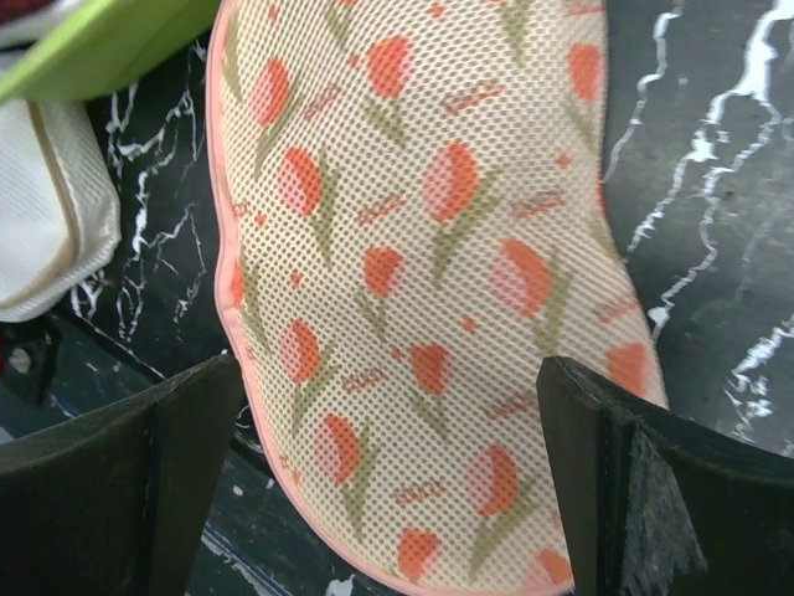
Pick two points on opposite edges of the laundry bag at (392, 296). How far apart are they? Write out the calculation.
True size ≈ 18.1 cm
Opposite edges: (219, 306), (630, 284)
Apparent size = √((630 − 219)² + (306 − 284)²) = 412 px
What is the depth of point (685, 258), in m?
0.22
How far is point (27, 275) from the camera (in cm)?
35.0
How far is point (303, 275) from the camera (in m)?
0.23
